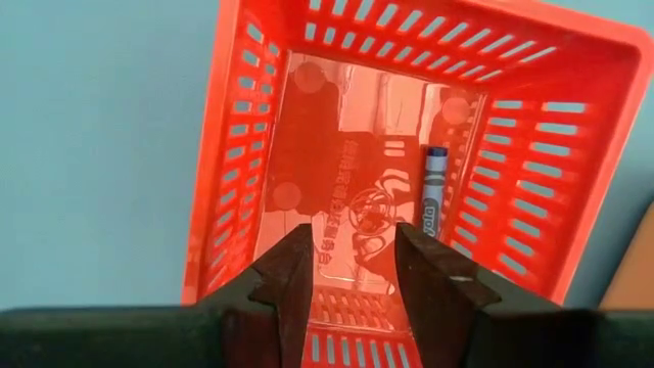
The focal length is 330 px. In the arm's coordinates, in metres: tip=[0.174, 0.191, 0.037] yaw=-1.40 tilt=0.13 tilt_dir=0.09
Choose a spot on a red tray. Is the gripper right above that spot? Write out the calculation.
Red tray: pixel (235, 153)
Spot straight below the gripper: (350, 206)
Error right in the picture ~ -0.039 m
Error up in the picture ~ 0.029 m
Picture right, in the arm's axes = (cos(yaw), sin(yaw)) = (cos(-1.40), sin(-1.40)) = (0.170, -0.985)
Picture up, in the arm's axes = (-sin(yaw), cos(yaw)) = (0.985, 0.170)
Move = error right * picture right + error up * picture up = -0.039 * (0.170, -0.985) + 0.029 * (0.985, 0.170) = (0.022, 0.043) m
Goal = tip + move = (0.174, 0.191) + (0.022, 0.043) = (0.196, 0.234) m
Length of the move = sqrt(0.022**2 + 0.043**2) = 0.048 m
Lined up (within 0.02 m)? 0.048 >= 0.02, so no
